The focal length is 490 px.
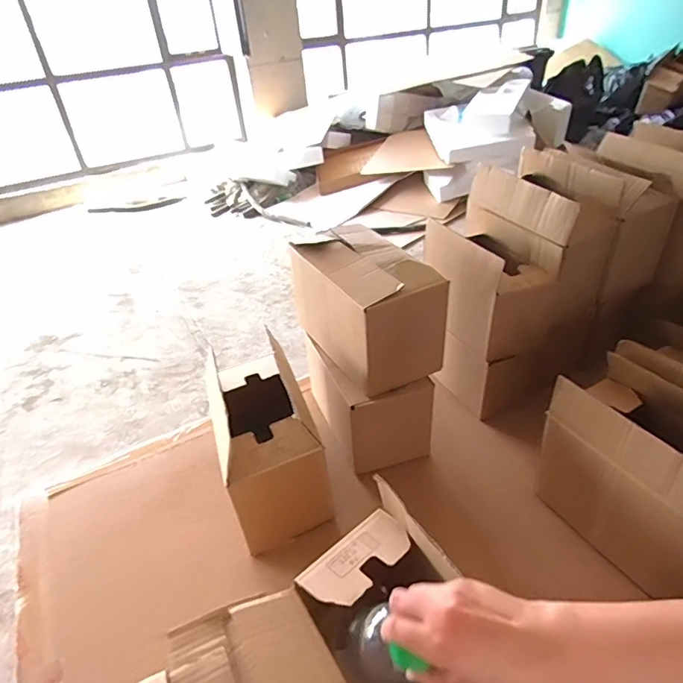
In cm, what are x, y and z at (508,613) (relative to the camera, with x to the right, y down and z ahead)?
(12.1, 19.6, 35.2)

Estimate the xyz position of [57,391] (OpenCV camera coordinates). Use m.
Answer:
(-1.383, 0.245, 2.380)

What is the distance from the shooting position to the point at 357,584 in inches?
18.51

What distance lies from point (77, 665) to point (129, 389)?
1881 millimetres

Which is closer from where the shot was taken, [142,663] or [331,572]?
[331,572]

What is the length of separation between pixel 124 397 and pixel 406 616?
2180 millimetres

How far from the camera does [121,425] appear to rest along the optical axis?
2.124m

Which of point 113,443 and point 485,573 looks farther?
point 113,443

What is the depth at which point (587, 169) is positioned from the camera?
799 mm

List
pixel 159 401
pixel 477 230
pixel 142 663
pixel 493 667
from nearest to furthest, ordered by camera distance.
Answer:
pixel 493 667
pixel 142 663
pixel 477 230
pixel 159 401

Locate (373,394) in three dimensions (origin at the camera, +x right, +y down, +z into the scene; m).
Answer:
(0.047, 0.078, 0.712)

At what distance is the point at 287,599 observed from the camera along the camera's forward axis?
466 mm

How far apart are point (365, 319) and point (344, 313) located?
53 millimetres

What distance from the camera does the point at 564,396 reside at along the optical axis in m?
0.617

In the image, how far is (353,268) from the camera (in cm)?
69.1

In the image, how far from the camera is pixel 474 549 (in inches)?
25.93

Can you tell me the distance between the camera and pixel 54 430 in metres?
2.127

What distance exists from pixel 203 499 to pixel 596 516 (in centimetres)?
58.8

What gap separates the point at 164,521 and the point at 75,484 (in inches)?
7.64

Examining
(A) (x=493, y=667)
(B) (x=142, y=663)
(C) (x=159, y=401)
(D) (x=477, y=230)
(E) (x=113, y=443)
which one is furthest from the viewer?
(C) (x=159, y=401)

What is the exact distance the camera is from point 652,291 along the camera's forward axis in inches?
36.71

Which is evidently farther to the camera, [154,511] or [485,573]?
[154,511]

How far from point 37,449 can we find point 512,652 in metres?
2.232
